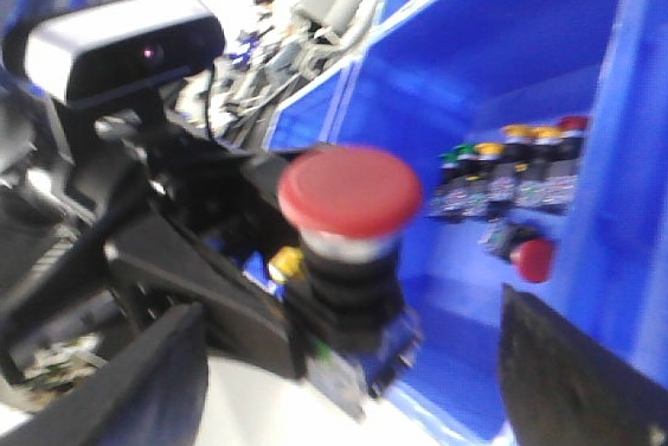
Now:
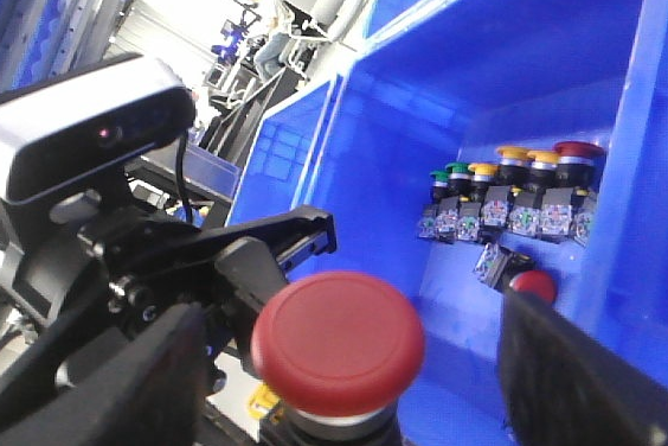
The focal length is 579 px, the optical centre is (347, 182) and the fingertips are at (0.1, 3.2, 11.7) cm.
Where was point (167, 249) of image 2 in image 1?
[199, 160]
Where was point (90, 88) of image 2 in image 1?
[135, 11]
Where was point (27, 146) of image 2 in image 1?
[83, 53]
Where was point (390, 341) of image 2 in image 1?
[392, 189]
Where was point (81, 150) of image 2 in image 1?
[127, 65]
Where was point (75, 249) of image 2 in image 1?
[118, 156]
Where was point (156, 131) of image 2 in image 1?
[191, 54]
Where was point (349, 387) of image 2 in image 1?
[359, 215]
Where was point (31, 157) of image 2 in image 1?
[86, 63]
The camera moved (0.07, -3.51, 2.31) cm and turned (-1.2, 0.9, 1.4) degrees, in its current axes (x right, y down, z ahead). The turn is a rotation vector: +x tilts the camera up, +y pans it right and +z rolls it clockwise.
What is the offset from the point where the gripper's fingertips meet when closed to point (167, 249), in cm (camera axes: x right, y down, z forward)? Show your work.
In image 1: (199, 160)
Lens distortion: small
Without the rotation = (199, 160) rotated by (1.2, -0.9, -1.4) degrees = (188, 151)
Disparity in y = 151 − 249 = -98 px
Pixels from centre = 151 − 182 = -31 px
Depth = (focal length × move down − pixels from centre × move ahead) ÷ disparity = (579 × (-3.51) − (-31) × 2.31) ÷ (-98) = (-2032.29 − (-71.61)) ÷ (-98) = -1960.68 ÷ (-98) = 20.0 cm
Right of the camera = (x − centre x) × depth ÷ focal length = (167 − 347) × 20.0 ÷ 579 = -6.2 cm
Down from the camera = (y − centre y) × depth ÷ focal length = (249 − 182) × 20.0 ÷ 579 = 2.3 cm
Offset = (right, down, depth) − fingertips = (-6.2, 2.3, 20.0) − (0.1, 3.2, 11.7) = (-6.3, -0.9, 8.3) cm
Between the fingers? no
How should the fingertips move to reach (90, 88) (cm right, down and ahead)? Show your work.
In image 1: (135, 11)
Lens distortion: small
Without the rotation = (135, 11) rotated by (1.2, -0.9, -1.4) degrees = (119, 2)
Disparity in y = 2 − 88 = -86 px
Pixels from centre = 2 − 182 = -180 px
Depth = (focal length × move down − pixels from centre × move ahead) ÷ disparity = (579 × (-3.51) − (-180) × 2.31) ÷ (-86) = (-2032.29 − (-415.8)) ÷ (-86) = -1616.49 ÷ (-86) = 18.8 cm
Right of the camera = (x − centre x) × depth ÷ focal length = (90 − 347) × 18.8 ÷ 579 = -8.3 cm
Down from the camera = (y − centre y) × depth ÷ focal length = (88 − 182) × 18.8 ÷ 579 = -3.1 cm
Offset = (right, down, depth) − fingertips = (-8.3, -3.1, 18.8) − (0.1, 3.2, 11.7) = (-8.4, -6.3, 7.1) cm
Between the fingers? no
